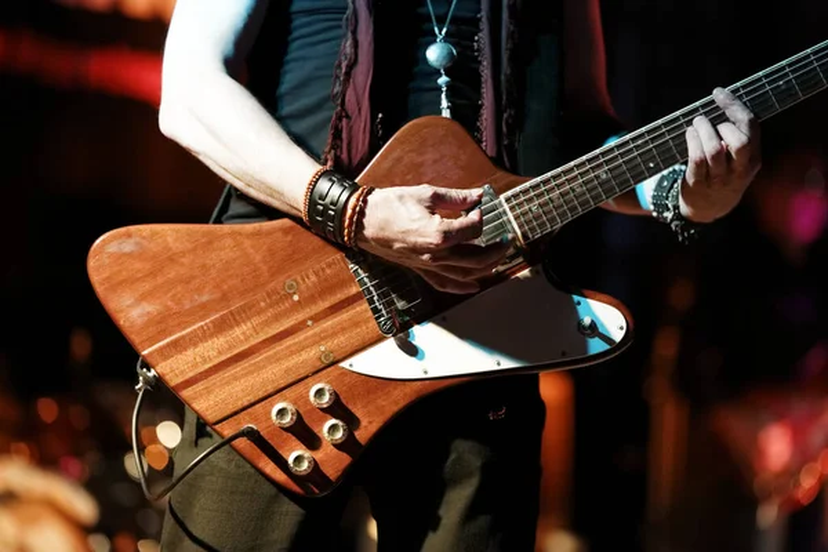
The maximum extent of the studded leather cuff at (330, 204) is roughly 0.2 ft.
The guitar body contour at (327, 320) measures 1.0 ft across.
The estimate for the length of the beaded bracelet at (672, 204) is 0.3 ft.
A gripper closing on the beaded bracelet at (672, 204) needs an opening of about 0.1 ft.
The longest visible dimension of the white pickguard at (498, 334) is 0.9 ft.
